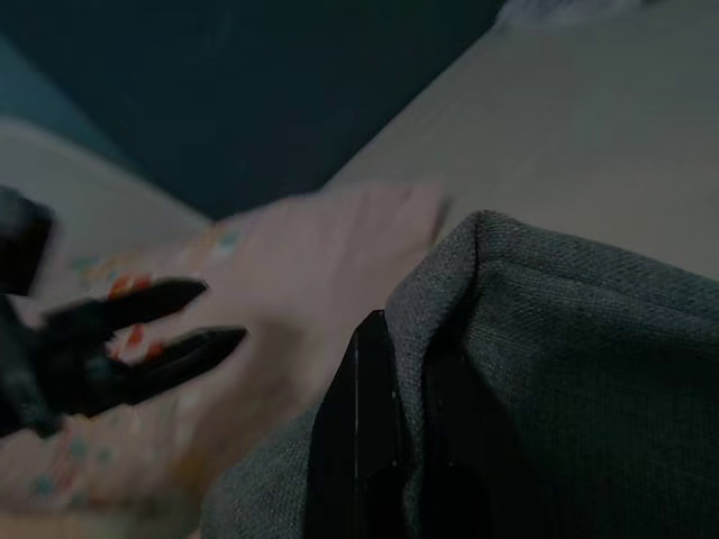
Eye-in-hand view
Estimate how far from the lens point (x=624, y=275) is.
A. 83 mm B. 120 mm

A

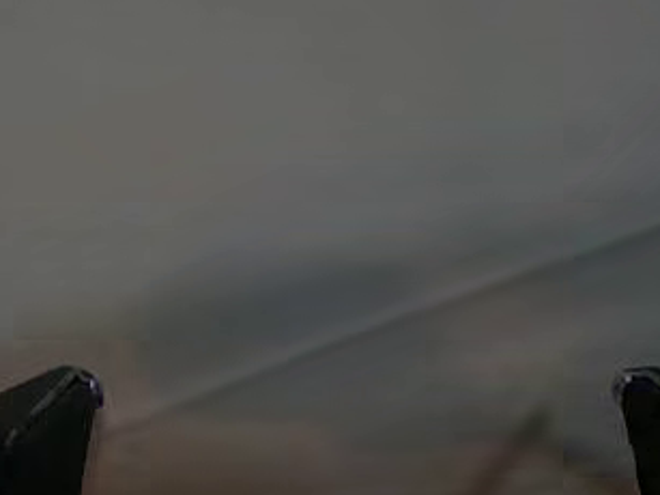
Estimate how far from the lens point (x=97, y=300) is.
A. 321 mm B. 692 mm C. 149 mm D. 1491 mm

C

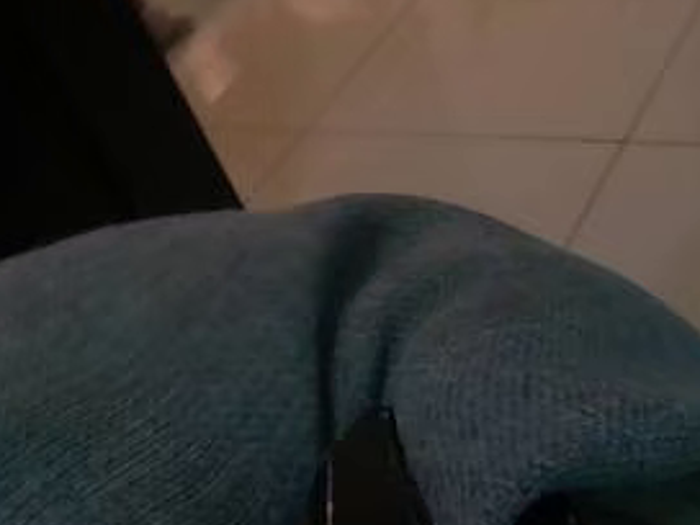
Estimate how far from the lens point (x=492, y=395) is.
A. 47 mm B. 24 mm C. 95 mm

C

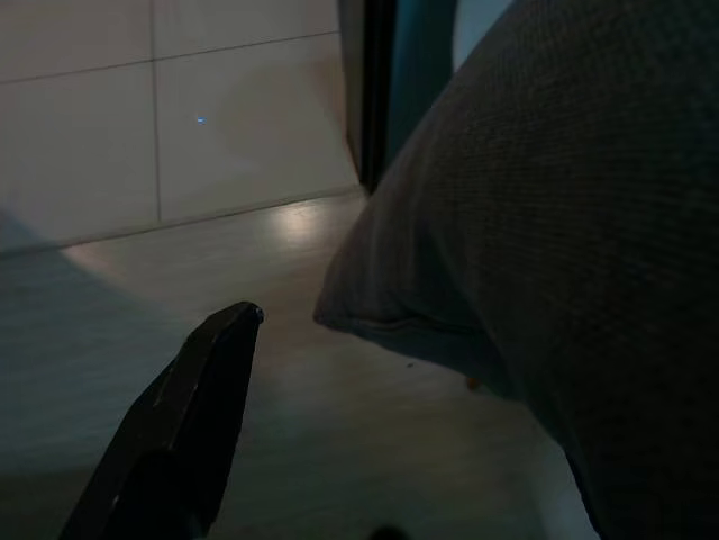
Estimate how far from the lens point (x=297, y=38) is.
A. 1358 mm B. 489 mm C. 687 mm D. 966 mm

D

